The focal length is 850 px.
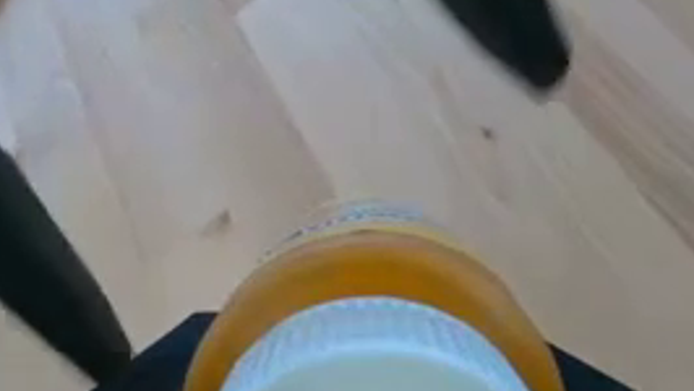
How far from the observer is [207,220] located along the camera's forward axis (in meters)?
0.383

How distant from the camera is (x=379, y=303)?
0.217 feet

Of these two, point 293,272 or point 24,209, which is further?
point 24,209

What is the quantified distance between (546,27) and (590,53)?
236mm

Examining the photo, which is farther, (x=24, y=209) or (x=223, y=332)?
(x=24, y=209)

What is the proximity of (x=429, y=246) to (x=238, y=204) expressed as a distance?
30.5 cm

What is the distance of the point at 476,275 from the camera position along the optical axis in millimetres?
79

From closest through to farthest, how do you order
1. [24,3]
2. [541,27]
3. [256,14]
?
[541,27]
[256,14]
[24,3]

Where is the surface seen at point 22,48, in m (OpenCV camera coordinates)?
(-0.195, -0.088, 0.489)

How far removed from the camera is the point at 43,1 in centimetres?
49.9

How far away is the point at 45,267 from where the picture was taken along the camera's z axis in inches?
4.31

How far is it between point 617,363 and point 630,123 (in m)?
0.089

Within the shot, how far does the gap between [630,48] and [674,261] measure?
0.087 meters

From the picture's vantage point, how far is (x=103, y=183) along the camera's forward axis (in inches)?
16.46

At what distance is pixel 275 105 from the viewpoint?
15.50 inches

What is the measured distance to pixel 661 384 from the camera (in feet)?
0.927

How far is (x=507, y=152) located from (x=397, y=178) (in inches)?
1.77

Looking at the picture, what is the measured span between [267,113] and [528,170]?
0.414ft

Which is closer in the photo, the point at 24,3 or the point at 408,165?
the point at 408,165

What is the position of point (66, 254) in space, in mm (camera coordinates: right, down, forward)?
(-41, 8, 119)

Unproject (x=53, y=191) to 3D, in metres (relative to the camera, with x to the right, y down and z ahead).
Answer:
(-0.155, -0.002, 0.432)

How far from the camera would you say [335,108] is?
37.9cm

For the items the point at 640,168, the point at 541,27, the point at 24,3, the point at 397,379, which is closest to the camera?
the point at 397,379
